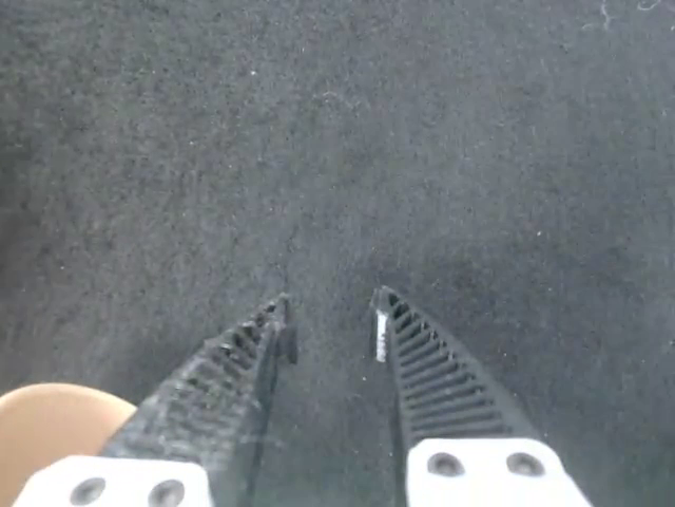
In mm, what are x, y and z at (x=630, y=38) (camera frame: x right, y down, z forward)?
(120, -83, 192)

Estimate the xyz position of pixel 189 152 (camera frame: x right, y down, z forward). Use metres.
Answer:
(-0.051, -0.034, 0.173)

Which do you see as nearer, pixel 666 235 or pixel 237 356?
pixel 237 356

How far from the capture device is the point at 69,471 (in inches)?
2.95

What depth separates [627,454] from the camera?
0.171m

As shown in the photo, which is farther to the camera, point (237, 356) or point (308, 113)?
point (308, 113)

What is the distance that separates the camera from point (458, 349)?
0.108m

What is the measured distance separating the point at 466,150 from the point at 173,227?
11.1 centimetres

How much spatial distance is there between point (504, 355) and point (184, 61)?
0.158m

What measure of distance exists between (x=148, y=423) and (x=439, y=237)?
0.394 feet

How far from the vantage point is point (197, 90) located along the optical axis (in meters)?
0.176

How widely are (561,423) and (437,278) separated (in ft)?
0.219

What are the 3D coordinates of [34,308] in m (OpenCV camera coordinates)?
(-0.099, 0.021, 0.161)

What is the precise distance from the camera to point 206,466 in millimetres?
79

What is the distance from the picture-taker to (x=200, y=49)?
179 mm

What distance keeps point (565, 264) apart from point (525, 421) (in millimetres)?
108

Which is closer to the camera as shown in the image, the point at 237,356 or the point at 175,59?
the point at 237,356

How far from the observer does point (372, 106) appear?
0.593 feet

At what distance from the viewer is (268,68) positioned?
17.9 cm

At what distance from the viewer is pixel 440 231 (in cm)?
17.7

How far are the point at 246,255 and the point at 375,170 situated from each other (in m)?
0.057
